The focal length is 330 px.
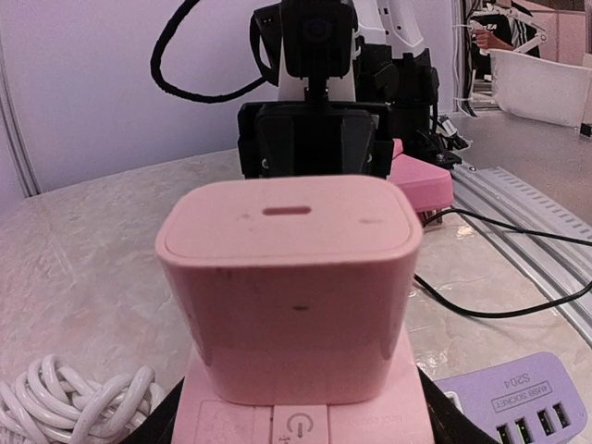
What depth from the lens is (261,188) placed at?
0.06m

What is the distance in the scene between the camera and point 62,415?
11.0cm

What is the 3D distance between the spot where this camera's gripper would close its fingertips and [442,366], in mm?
111

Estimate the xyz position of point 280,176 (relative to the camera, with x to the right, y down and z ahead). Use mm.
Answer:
(-8, -23, 163)

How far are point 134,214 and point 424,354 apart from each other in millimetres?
363

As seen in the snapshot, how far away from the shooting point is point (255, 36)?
244 millimetres

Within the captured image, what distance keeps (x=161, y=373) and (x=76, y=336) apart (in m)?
0.09

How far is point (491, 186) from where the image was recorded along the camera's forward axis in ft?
1.11

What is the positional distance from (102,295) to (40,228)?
262 mm

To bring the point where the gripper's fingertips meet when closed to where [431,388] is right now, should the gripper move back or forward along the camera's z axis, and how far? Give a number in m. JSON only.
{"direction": "back", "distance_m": 0.019}

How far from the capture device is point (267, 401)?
0.06 m

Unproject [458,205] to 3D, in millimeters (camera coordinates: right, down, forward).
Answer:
(170, -18, 316)

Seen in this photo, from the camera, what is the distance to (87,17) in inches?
18.29

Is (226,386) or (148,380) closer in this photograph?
(226,386)

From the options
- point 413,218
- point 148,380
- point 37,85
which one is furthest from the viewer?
point 37,85

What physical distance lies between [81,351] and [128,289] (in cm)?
7.2

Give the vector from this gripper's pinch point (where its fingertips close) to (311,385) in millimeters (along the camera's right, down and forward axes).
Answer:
(2, -18, -35)

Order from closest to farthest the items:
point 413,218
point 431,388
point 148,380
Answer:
point 413,218, point 431,388, point 148,380

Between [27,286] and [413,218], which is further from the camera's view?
[27,286]

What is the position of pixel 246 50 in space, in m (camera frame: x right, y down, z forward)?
(-0.096, -0.329, 0.562)

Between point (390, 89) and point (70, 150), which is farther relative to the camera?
point (70, 150)

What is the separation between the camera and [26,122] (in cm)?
53.0

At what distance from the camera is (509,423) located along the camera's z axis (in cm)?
9.8

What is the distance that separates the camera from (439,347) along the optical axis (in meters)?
0.17

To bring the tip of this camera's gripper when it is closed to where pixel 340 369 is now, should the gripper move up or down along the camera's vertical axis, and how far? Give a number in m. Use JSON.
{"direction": "up", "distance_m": 0.023}

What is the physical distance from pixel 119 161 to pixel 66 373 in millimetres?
595

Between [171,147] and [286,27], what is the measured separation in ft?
1.81
